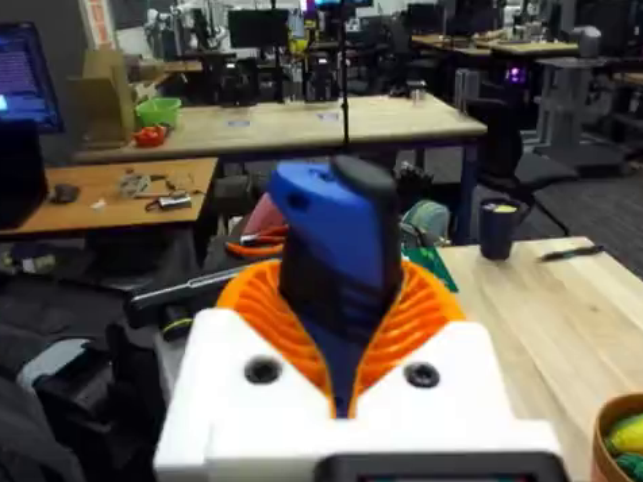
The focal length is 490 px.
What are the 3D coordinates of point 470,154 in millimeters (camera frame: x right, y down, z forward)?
(635, -369, 2085)

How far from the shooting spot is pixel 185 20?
4630 mm

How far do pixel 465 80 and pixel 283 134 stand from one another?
2.378 m

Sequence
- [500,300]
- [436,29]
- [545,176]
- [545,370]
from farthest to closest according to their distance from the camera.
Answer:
[436,29], [545,176], [500,300], [545,370]

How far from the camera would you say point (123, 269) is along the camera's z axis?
172.5 cm

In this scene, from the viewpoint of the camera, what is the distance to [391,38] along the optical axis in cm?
508.4

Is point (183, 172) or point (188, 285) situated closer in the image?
point (188, 285)

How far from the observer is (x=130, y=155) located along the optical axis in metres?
2.068

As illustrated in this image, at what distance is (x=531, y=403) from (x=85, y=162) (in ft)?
6.553

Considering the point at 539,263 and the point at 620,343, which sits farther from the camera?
the point at 539,263

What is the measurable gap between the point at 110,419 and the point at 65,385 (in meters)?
0.051

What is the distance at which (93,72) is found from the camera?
2185 mm

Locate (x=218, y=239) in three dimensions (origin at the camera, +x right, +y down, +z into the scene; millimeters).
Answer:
(-208, -3, 1002)

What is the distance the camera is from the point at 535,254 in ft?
3.027

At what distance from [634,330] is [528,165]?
6.373 feet

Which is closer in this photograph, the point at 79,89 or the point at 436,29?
the point at 79,89

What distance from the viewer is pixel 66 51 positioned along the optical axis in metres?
2.640

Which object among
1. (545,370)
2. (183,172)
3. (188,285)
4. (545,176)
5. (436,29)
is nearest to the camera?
(188,285)

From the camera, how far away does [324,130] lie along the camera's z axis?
7.394 ft

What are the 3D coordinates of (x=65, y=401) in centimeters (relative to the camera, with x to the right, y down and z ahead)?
(-19.0, 12.0, 37.3)

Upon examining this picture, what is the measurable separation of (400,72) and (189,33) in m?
2.068

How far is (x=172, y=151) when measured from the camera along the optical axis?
208.8 cm

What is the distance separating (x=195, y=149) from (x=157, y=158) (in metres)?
0.164
